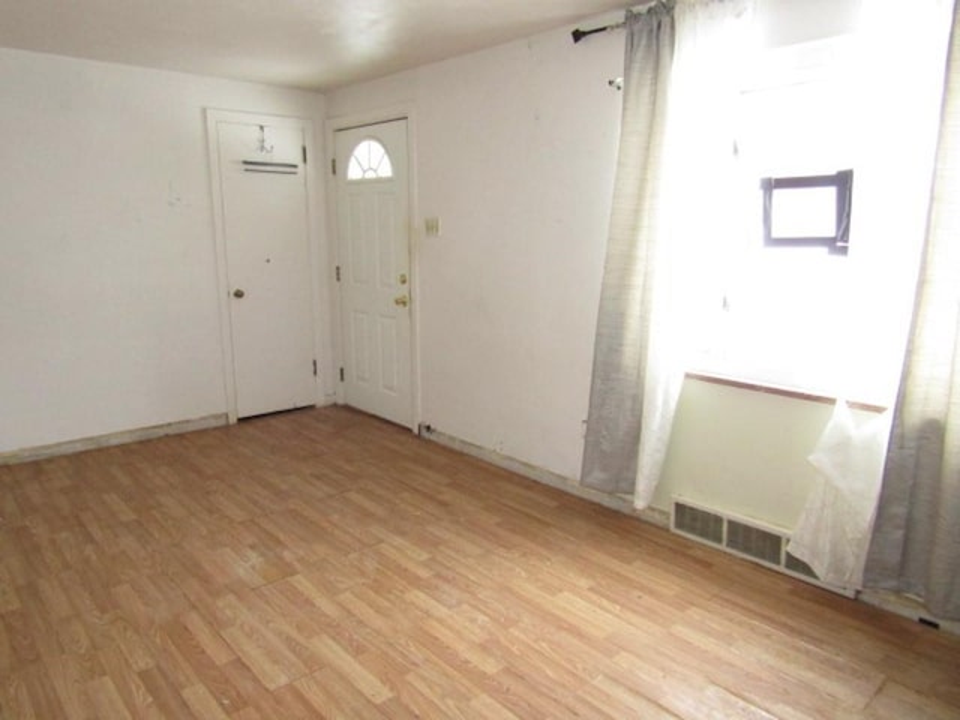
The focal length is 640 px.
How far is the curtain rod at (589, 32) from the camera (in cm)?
307.3
